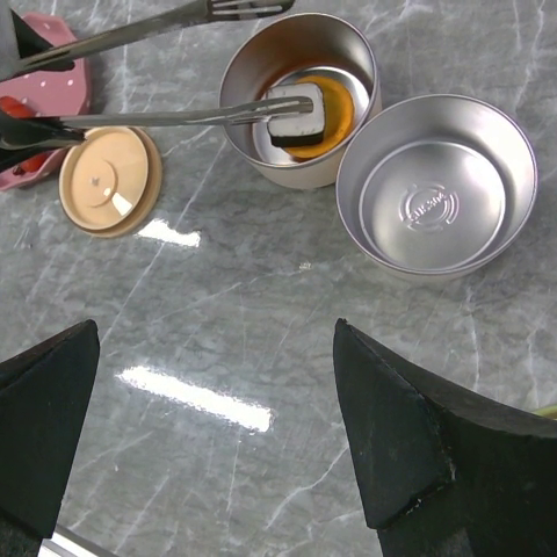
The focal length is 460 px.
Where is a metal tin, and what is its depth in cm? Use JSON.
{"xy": [438, 176], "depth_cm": 33.3}
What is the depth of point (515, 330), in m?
0.310
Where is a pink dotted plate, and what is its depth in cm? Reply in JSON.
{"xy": [51, 93], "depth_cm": 48.5}
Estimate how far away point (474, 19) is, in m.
0.341
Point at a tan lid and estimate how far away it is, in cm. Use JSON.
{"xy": [110, 174], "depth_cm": 44.2}
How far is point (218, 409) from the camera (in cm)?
38.7
